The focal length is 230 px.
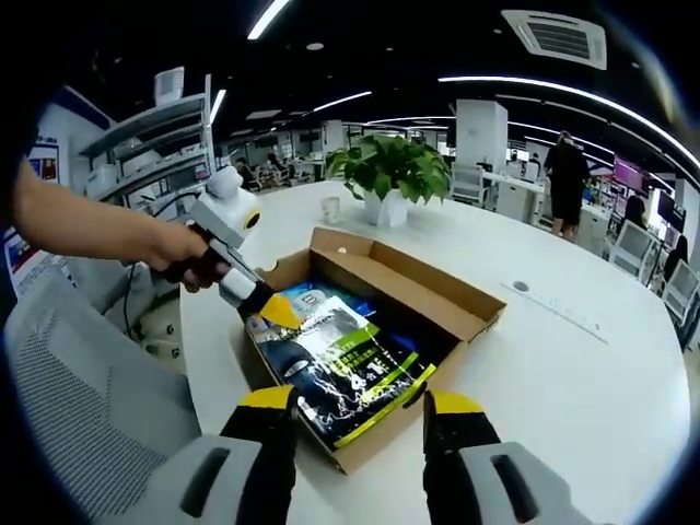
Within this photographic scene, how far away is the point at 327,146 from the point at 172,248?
6946 mm

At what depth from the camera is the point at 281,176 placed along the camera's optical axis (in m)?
5.18

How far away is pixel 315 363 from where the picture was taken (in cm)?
21.1

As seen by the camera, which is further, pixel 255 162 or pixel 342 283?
pixel 255 162

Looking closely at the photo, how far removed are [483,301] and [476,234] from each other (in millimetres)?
434

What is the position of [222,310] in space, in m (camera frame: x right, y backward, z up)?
(-0.269, -0.397, -0.056)

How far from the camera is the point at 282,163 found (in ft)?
17.98

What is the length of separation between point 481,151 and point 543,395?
18.439 feet

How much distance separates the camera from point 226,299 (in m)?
0.22

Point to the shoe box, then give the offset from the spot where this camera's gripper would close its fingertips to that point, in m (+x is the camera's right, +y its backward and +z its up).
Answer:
(387, 316), offset (0.024, -0.149, 0.013)

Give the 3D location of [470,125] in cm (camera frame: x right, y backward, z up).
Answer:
(258.5, -397.6, 362.4)

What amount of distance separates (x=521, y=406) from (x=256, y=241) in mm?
774

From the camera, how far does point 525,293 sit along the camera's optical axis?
0.40 m

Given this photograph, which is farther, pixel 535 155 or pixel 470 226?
pixel 535 155

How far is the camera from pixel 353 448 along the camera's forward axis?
135mm

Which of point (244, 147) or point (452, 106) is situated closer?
point (452, 106)

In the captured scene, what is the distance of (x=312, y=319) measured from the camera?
0.27 meters

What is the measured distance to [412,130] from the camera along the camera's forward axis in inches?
215.70
